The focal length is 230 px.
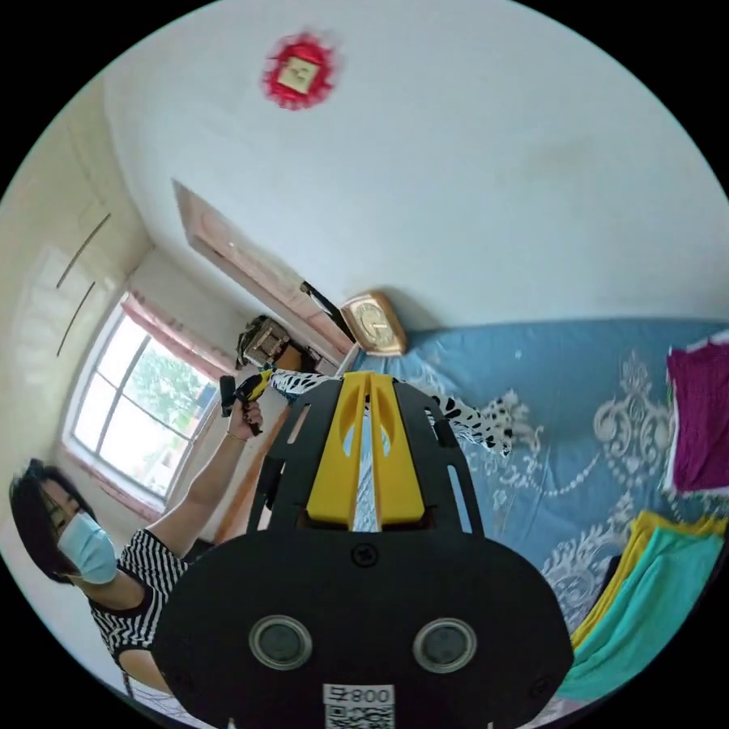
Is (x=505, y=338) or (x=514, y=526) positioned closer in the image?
(x=514, y=526)

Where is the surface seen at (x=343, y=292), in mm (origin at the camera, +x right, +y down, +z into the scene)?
(-111, -380, 1158)

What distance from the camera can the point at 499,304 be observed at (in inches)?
27.24

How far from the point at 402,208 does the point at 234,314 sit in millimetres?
2762

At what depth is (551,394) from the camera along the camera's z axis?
1.579ft

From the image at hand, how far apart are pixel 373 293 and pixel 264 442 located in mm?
2787

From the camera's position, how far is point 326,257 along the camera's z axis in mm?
968

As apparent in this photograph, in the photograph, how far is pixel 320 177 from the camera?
0.595m

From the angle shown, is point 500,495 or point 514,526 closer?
point 514,526

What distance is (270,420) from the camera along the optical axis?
291.3 cm

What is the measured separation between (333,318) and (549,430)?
1300mm

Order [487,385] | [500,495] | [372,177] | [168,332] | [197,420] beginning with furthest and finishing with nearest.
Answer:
[197,420]
[168,332]
[487,385]
[372,177]
[500,495]

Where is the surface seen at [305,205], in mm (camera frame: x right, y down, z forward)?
(-219, -607, 733)

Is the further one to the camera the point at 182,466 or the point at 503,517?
the point at 182,466

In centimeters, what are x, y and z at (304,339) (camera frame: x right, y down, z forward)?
(-62.1, -26.0, 229.7)

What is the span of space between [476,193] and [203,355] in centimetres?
304.5

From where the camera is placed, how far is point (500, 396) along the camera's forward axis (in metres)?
0.600

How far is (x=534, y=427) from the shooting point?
0.473m

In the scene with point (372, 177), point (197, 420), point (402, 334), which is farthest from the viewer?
point (197, 420)

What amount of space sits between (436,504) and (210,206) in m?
1.829

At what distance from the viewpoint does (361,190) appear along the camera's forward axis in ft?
1.933

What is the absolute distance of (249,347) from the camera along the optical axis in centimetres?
211.9

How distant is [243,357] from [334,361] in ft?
3.304
